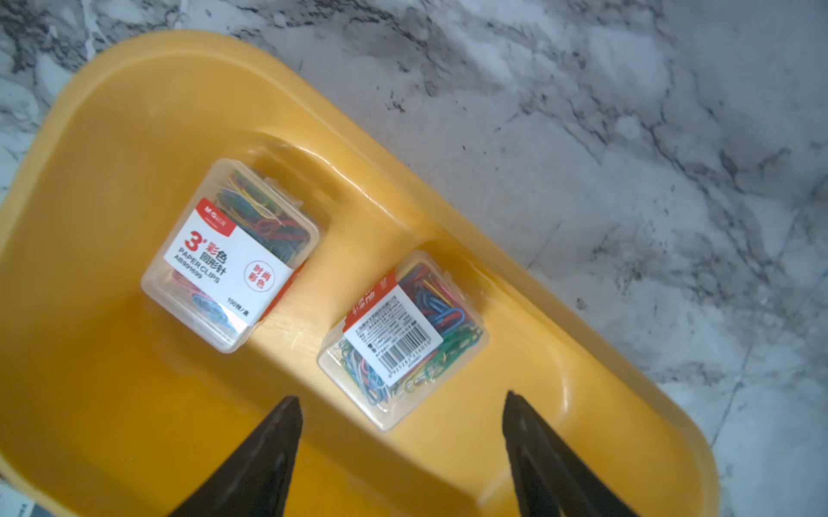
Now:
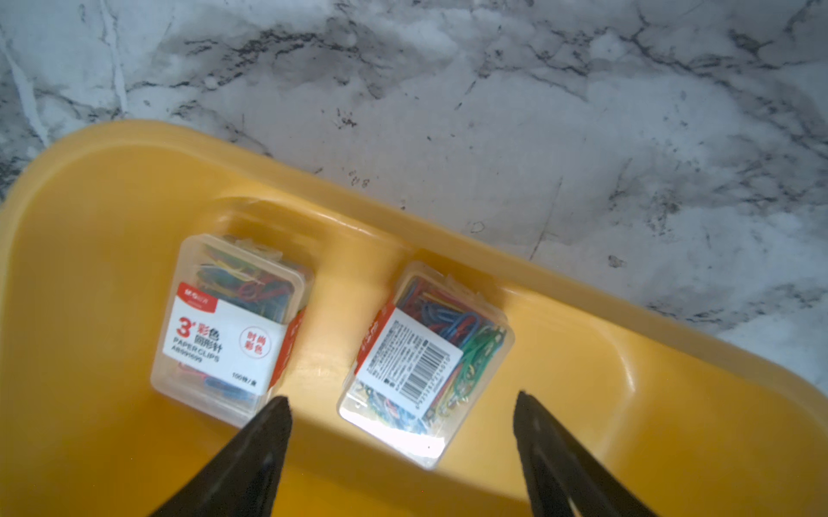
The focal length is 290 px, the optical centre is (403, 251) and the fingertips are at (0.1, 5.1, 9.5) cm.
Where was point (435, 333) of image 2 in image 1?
[425, 317]
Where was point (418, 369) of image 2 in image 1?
[401, 343]
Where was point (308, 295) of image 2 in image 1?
[315, 249]
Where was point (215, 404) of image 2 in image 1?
[197, 321]
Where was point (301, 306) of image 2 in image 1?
[307, 257]
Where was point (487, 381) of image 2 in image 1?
[454, 371]
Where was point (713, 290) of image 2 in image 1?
[647, 351]
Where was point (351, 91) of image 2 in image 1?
[409, 80]
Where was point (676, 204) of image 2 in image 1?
[641, 274]
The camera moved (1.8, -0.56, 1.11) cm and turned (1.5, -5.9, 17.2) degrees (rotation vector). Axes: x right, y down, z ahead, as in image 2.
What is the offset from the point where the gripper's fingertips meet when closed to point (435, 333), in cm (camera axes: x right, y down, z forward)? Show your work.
Match in image 1: (425, 317)
Lens distortion: small
Without the rotation = (425, 317) rotated by (-1.5, 5.9, -17.2) degrees = (475, 312)
Shift in x = 475 - 435 = 40 px
Pixels from centre = 475 - 403 = 72 px
Depth = (focal length * move right - pixels from centre * move ahead) / shift = (290 * 1.8 - 72 * 1.11) / 40 = (522 - 79.92) / 40 = 442.08 / 40 = 11.1 cm
Right of the camera = (x - centre x) * depth / focal length = (435 - 403) * 11.1 / 290 = 1.2 cm
Down from the camera = (y - centre y) * depth / focal length = (333 - 251) * 11.1 / 290 = 3.1 cm
Offset = (right, down, depth) - fingertips = (1.2, 3.1, 11.1) - (0.1, 5.1, 9.5) = (1.1, -2.0, 1.6) cm
Between the fingers? no
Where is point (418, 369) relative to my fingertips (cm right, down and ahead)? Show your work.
Match in image 1: (401, 343)
Lens distortion: small
Without the rotation = (401, 343) rotated by (-1.5, 5.9, -17.2) degrees = (460, 344)
Shift in x = 460 - 418 = 42 px
Pixels from centre = 460 - 403 = 57 px
Depth = (focal length * move right - pixels from centre * move ahead) / shift = (290 * 1.8 - 57 * 1.11) / 42 = (522 - 63.27) / 42 = 458.73 / 42 = 10.9 cm
Right of the camera ≈ 0.6 cm
Down from the camera ≈ 4.2 cm
Offset = (right, down, depth) - fingertips = (0.6, 4.2, 10.9) - (0.1, 5.1, 9.5) = (0.5, -0.9, 1.4) cm
Between the fingers? no
